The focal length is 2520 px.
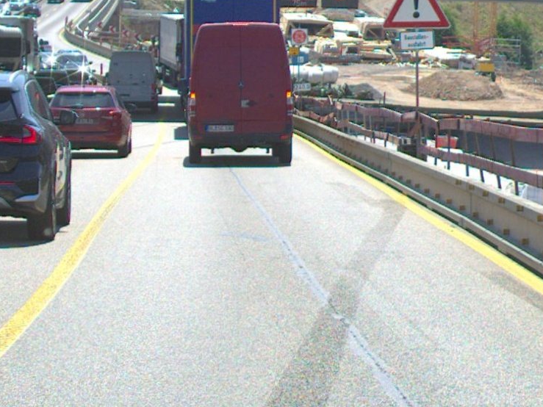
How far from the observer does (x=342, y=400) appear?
1221cm

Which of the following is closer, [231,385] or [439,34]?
[231,385]

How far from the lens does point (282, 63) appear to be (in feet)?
151

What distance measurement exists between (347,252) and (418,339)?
7591mm

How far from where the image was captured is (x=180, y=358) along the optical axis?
14.0 metres

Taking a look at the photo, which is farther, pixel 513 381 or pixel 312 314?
pixel 312 314

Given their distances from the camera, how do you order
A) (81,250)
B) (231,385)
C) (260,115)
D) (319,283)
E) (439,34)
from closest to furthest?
1. (231,385)
2. (319,283)
3. (81,250)
4. (439,34)
5. (260,115)

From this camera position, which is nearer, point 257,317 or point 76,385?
point 76,385

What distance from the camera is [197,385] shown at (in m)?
12.8

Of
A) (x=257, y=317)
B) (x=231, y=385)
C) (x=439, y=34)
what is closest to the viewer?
(x=231, y=385)

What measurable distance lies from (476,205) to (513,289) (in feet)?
31.7

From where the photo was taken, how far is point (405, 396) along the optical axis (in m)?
12.4

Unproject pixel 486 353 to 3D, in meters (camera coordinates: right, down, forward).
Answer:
(1.22, 0.85, 14.36)

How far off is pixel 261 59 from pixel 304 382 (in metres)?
33.4

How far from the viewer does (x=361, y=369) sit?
13449 millimetres

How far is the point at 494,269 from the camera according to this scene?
67.4 ft

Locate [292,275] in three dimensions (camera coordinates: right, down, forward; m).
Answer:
(0.17, 0.57, 19.97)

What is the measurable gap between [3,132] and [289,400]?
1087 centimetres

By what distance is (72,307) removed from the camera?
55.6 ft

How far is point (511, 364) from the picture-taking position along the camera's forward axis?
13750 millimetres

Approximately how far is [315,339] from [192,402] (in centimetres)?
312

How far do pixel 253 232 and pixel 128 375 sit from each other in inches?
480

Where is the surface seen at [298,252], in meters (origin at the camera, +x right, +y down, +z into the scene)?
(0.24, 0.43, 22.71)
